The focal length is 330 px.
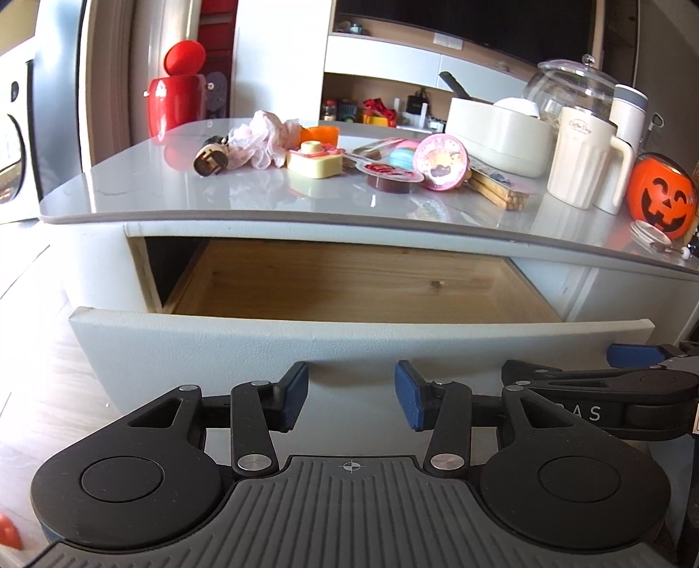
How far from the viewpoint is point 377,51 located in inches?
50.76

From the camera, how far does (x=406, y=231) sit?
239 millimetres

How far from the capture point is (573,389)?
0.362 feet

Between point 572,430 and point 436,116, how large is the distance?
2140 millimetres

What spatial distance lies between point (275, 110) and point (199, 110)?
422 mm

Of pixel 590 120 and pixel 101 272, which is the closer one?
pixel 101 272

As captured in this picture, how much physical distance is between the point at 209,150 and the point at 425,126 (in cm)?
182.6

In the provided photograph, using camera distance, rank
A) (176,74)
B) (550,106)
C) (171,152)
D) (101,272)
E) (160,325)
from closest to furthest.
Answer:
(160,325), (101,272), (171,152), (550,106), (176,74)

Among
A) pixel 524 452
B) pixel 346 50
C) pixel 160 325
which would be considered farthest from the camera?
pixel 346 50

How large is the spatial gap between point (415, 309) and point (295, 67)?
4.776 ft

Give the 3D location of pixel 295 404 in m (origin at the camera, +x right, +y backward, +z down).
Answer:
(-0.019, -0.105, 0.040)

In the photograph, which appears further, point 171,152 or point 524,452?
point 171,152

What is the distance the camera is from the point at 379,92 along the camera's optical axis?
1.622 meters

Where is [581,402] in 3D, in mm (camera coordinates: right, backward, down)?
(98, -107, 49)

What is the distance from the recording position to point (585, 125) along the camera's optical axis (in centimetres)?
31.8

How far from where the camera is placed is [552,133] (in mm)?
423

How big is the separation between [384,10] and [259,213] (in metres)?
1.726

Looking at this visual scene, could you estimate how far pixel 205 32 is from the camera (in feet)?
4.079

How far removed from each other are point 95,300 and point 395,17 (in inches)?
71.37

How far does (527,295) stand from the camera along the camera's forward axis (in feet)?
1.185

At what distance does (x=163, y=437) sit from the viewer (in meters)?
0.062

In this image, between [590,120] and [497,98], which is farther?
[497,98]

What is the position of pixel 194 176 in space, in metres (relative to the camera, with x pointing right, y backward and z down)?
(-0.151, -0.276, -0.107)
